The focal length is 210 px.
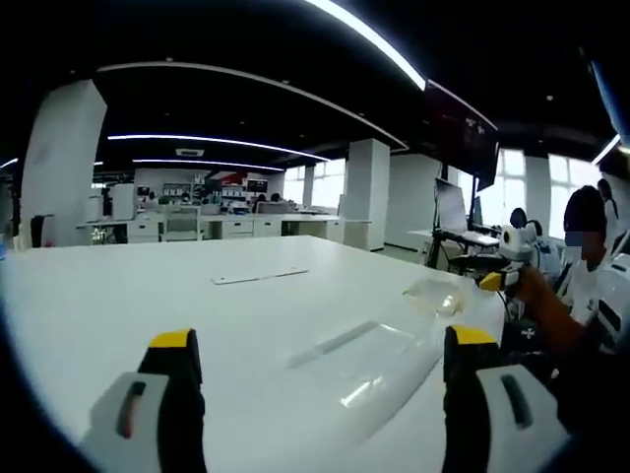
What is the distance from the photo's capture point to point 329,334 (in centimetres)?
32.3

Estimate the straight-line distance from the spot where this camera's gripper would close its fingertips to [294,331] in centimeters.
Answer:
23.4

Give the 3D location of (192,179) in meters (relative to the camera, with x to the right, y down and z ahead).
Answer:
(-3.935, -1.725, 5.373)

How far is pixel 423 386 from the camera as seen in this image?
190 millimetres

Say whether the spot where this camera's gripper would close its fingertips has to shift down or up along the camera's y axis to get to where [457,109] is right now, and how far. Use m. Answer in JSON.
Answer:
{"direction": "up", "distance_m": 0.644}

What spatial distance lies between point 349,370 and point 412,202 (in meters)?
5.188

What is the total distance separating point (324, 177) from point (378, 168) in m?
1.943

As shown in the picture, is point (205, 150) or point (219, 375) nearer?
point (219, 375)

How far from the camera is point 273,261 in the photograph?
73.0cm

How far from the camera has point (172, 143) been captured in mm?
4171

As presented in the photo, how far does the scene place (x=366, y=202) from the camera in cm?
433.3

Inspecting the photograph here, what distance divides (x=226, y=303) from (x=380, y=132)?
4582 mm

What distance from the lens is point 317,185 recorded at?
603.0cm

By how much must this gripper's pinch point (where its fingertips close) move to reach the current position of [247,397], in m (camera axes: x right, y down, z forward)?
(-0.079, 0.132, 0.047)

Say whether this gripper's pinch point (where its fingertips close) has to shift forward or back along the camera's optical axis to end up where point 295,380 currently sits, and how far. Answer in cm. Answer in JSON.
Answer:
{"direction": "forward", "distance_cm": 8.7}

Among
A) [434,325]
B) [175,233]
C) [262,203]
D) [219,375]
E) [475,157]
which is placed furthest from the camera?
[262,203]

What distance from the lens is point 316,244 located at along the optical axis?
1.099 meters

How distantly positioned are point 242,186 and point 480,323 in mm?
6102

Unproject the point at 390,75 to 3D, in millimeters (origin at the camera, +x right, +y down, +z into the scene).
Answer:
(947, -2157, 2056)

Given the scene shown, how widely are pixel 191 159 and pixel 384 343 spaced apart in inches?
266.04

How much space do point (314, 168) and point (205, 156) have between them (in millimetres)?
3444

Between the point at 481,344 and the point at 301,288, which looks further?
the point at 301,288

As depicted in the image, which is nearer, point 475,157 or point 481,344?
point 481,344

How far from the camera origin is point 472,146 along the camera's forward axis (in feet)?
2.543

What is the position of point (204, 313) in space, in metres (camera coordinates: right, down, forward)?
(-0.221, 0.149, 0.333)

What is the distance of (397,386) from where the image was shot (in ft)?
0.650

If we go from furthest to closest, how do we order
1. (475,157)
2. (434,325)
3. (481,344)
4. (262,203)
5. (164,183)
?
(164,183) → (262,203) → (475,157) → (434,325) → (481,344)
